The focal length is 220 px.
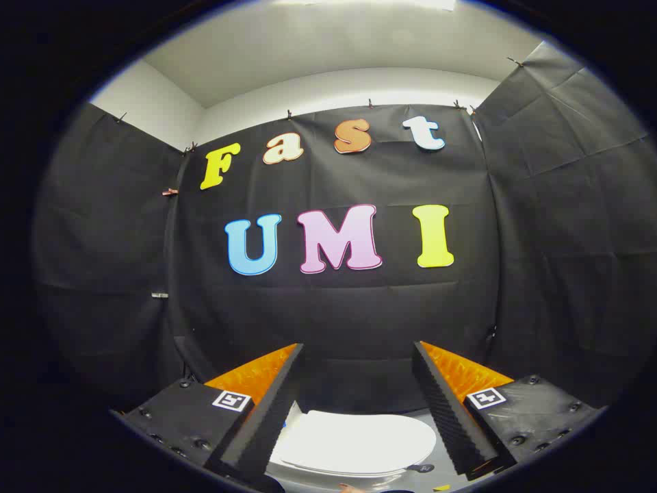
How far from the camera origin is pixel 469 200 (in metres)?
0.874

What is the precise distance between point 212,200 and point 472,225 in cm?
141.5

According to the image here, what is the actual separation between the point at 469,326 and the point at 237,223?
4.152ft

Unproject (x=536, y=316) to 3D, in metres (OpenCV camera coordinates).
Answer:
(0.808, 0.315, 0.552)

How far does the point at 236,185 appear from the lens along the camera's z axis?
3.938 ft

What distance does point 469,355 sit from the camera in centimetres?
75.3

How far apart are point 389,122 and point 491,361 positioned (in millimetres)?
1598

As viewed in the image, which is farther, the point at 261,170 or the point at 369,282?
the point at 261,170

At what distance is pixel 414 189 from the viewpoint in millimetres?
947

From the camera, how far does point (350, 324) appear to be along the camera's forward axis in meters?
0.873

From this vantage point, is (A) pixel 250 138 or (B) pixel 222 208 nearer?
(B) pixel 222 208

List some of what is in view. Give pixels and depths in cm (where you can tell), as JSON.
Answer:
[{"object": "black cloth wall", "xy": [354, 315], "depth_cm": 87.8}, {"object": "toilet lid", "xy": [358, 441]}, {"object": "pale floor", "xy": [426, 481]}]

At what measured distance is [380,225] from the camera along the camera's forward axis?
0.939 metres

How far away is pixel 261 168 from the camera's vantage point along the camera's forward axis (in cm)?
118.7

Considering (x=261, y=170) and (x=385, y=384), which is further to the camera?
(x=261, y=170)

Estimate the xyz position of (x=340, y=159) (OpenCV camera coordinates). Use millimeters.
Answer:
(48, -512, 1079)

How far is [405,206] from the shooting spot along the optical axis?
0.935 m

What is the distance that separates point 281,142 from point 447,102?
1.191 metres
